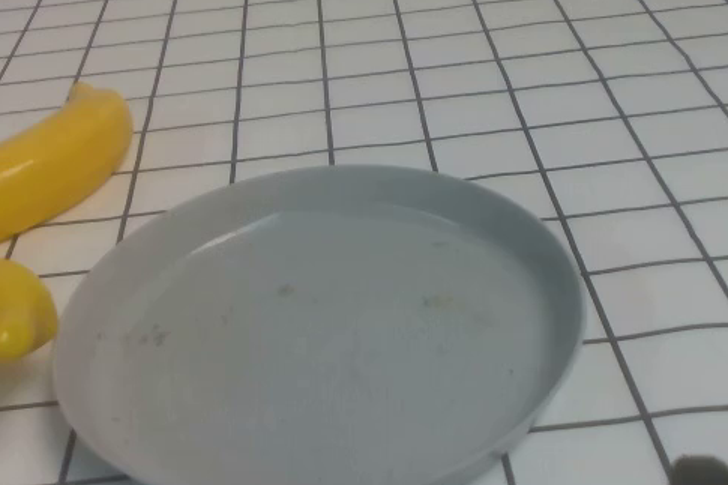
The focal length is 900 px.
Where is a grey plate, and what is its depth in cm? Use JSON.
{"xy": [318, 346], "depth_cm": 33.0}
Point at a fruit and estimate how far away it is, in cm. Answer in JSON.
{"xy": [8, 188], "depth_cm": 38.4}
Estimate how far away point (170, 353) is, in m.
0.332
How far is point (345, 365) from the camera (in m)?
0.321
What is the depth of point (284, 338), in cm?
33.4
